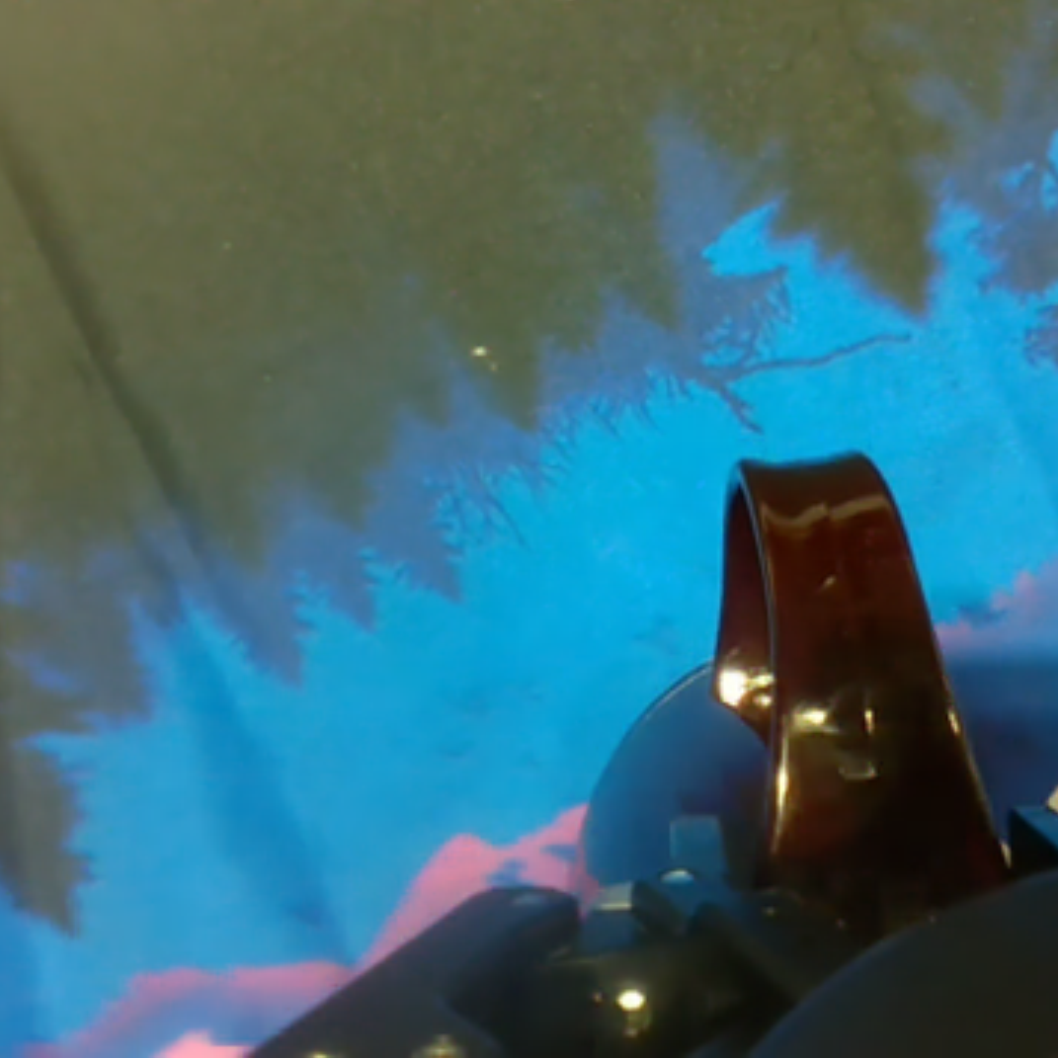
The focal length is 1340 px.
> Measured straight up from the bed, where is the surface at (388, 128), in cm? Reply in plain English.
It's 0.0 cm up.
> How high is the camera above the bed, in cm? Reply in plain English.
It's 35.7 cm up.
